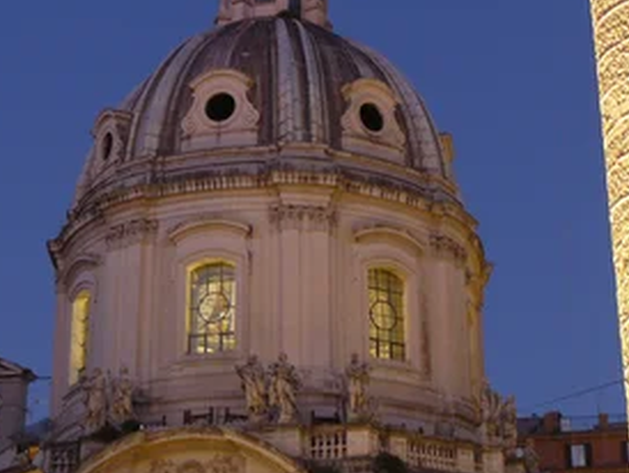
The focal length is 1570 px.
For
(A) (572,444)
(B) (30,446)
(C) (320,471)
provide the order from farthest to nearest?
(A) (572,444)
(B) (30,446)
(C) (320,471)

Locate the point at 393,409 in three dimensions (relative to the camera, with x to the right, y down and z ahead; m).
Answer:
(2.20, 4.81, 44.15)

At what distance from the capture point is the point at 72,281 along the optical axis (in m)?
48.6

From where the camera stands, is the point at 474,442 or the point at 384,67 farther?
the point at 384,67

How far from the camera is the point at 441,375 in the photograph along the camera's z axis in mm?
46021

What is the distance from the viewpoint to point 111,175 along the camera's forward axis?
47.5 m

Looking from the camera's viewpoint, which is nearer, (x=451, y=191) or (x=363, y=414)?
(x=363, y=414)

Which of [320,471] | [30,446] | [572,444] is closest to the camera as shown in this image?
[320,471]

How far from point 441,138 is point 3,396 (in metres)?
16.6

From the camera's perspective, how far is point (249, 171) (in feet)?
149

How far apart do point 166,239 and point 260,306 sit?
3.68 metres

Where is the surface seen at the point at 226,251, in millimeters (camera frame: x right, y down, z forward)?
(-2539, 424, 45242)

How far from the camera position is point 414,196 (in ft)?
154

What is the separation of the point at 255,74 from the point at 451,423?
12.1 meters

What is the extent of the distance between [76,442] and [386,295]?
9960mm

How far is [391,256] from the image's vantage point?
46.4m

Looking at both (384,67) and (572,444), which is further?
(572,444)

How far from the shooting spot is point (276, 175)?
147 ft

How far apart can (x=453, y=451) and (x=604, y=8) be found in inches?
842

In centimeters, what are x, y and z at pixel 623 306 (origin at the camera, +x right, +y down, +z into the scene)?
(415, 94, 2128)

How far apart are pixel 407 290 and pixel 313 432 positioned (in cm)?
731

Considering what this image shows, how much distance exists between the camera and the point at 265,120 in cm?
4699

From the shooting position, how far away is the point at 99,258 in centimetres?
4708
